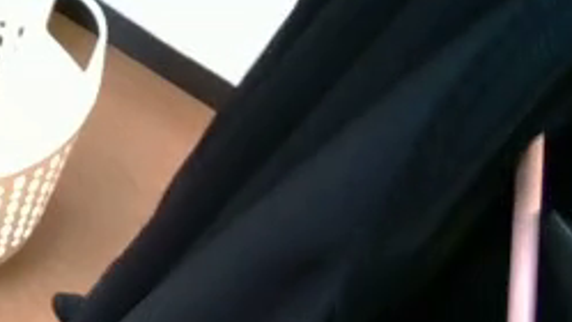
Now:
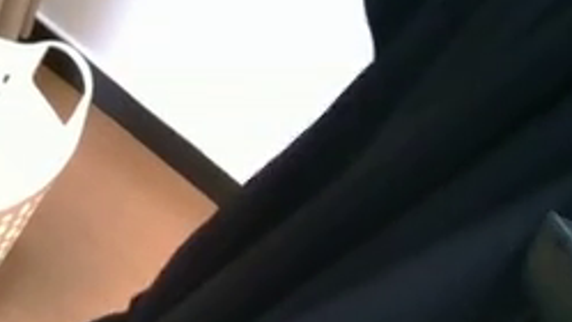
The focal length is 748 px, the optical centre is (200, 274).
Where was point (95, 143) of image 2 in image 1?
[118, 86]
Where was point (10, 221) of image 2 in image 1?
[42, 176]
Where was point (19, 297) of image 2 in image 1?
[62, 252]
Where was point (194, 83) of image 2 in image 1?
[212, 12]
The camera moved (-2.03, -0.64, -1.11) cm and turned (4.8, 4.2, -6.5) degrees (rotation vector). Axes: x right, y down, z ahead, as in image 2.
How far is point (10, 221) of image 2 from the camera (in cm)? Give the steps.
Match in image 1: (42, 176)
Lens distortion: small
Corrected for the turn = (42, 176) rotated by (-4.8, -4.2, 6.5) degrees = (-6, 217)
Disparity in x = -6 - 10 = -16 px
Pixels from centre = -6 - 200 = -206 px
Depth = (focal length * move right - pixels from centre * move ahead) / disparity = (748 * (-2.03) - (-206) * (-1.11)) / (-16) = (-1518.44 - 228.66) / (-16) = -1747.1 / (-16) = 109.2 cm
